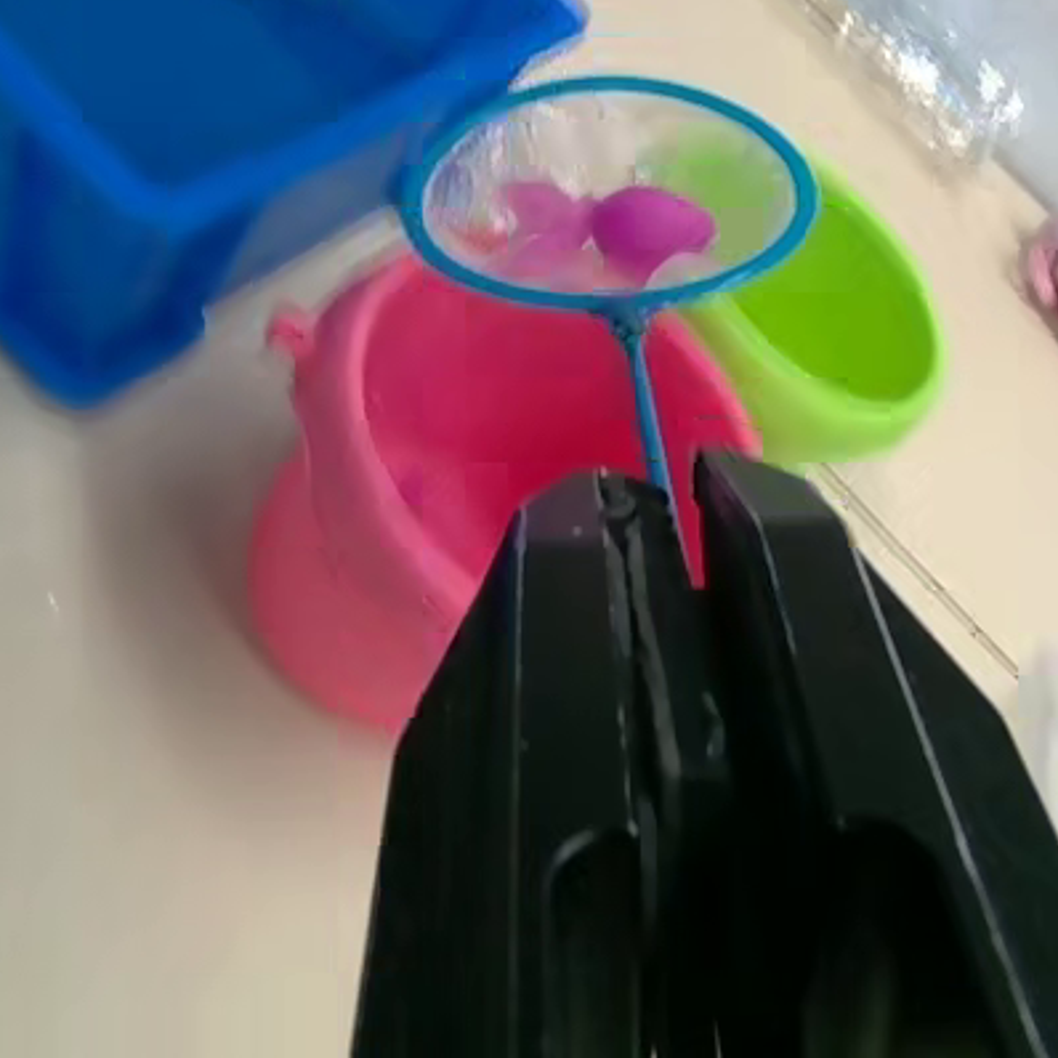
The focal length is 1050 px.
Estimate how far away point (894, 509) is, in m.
0.461
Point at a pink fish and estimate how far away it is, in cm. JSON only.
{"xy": [652, 229], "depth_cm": 19.2}
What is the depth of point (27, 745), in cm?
23.6
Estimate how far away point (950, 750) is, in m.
0.060
